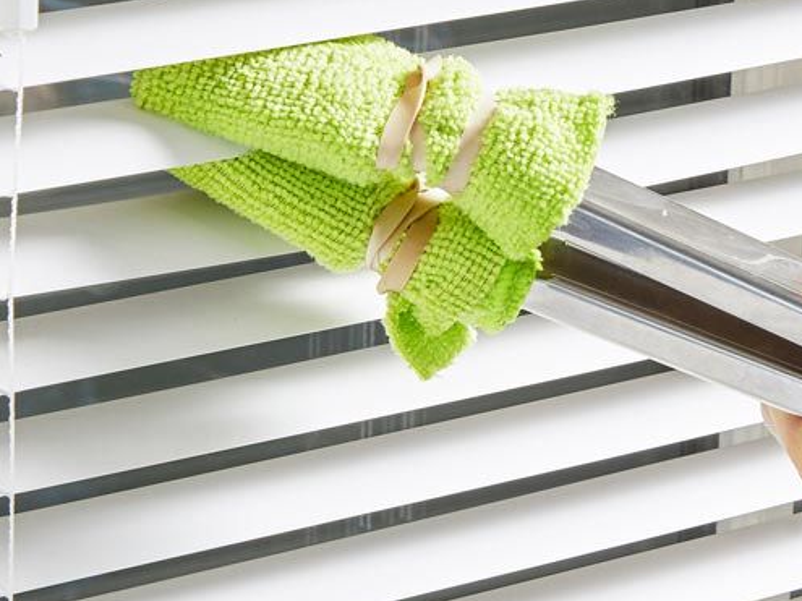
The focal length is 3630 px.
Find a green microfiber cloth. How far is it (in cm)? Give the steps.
Position in the image: (379, 166)
Edges: (135, 76), (554, 232)
Span in the image = √((554 - 135)² + (232 - 76)²) = 447 px
Physical span ≈ 8.5 cm
Depth = focal length · physical span / span in the image = 3630 · 8.5 / 447 = 69.0 cm
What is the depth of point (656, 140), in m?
0.762
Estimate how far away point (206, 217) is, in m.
0.710
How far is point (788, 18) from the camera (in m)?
0.779
